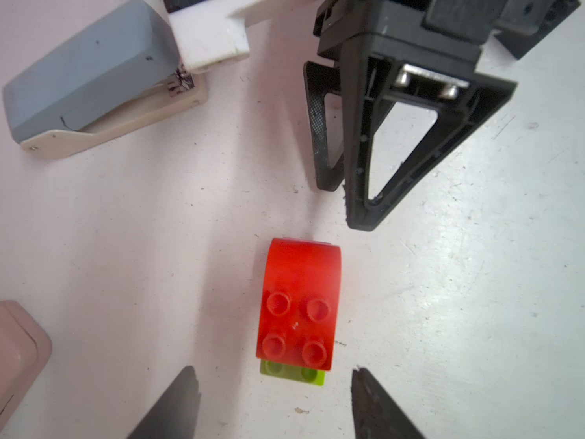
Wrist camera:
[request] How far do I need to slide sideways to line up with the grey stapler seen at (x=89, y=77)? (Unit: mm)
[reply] Probably 117 millimeters to the left.
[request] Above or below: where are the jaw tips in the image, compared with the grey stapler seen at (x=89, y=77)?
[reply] The jaw tips appear below the grey stapler seen at (x=89, y=77) in the image.
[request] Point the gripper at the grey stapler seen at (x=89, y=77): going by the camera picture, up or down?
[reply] Up, in the image.
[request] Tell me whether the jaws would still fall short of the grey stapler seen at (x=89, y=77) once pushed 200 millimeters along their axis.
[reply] no
